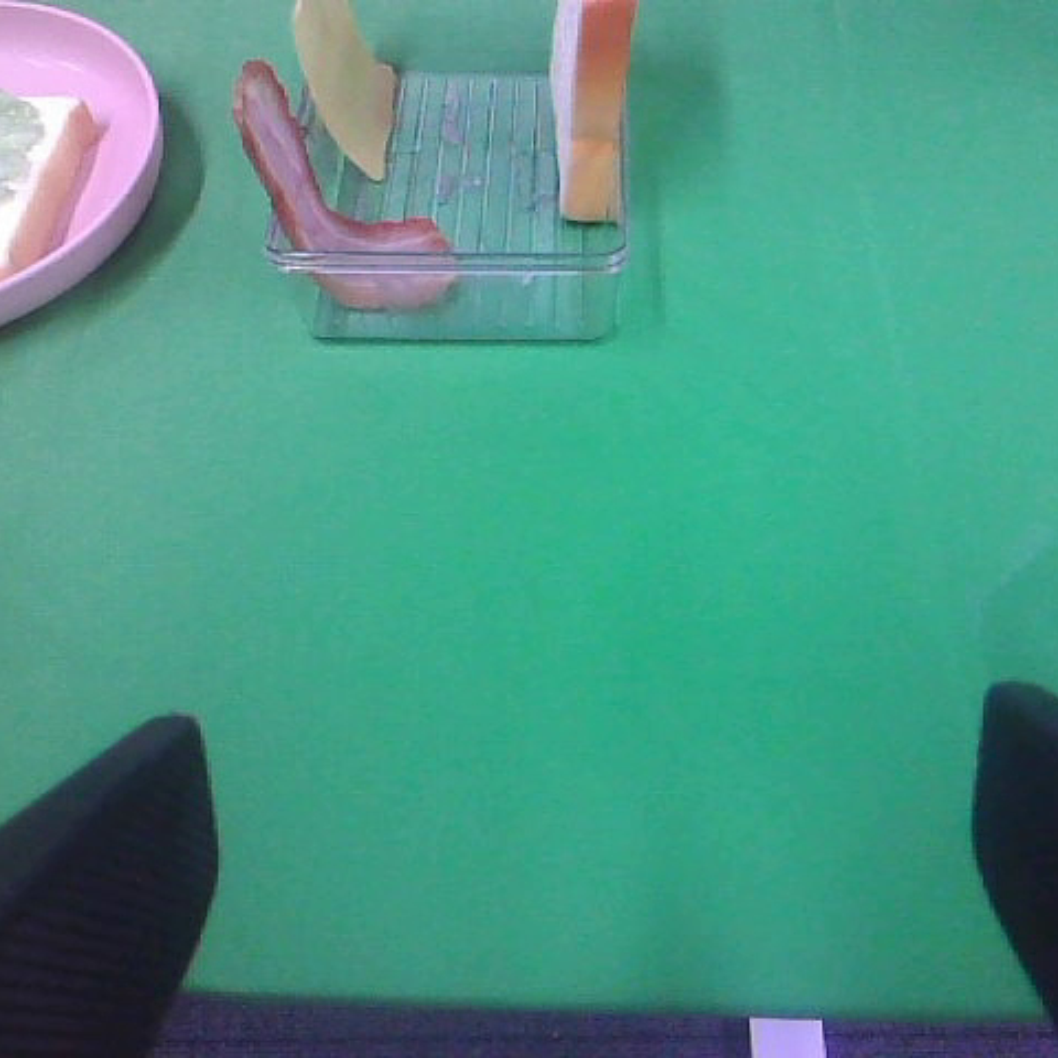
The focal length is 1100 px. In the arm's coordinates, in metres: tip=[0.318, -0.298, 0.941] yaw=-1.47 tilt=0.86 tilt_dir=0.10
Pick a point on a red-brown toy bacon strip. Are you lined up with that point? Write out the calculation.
Red-brown toy bacon strip: at (272, 133)
Spot straight below the gripper: (559, 969)
Offset right in the image ≈ -0.104 m
Offset up in the image ≈ 0.276 m
Image right, in the arm's axes = (cos(yaw), sin(yaw)) = (cos(-1.47), sin(-1.47)) = (0.101, -0.995)
Image up, in the arm's axes = (-sin(yaw), cos(yaw)) = (0.995, 0.101)
Move = offset right × image right + offset up × image up = -0.104 × (0.101, -0.995) + 0.276 × (0.995, 0.101) = (0.264, 0.131) m
New position = tip + move = (0.318, -0.298) + (0.264, 0.131) = (0.582, -0.167) m
Distance to move = √(0.264² + 0.131²) = 0.295 m
Lined up (within 0.02 m)? 0.295 ≥ 0.02, so no
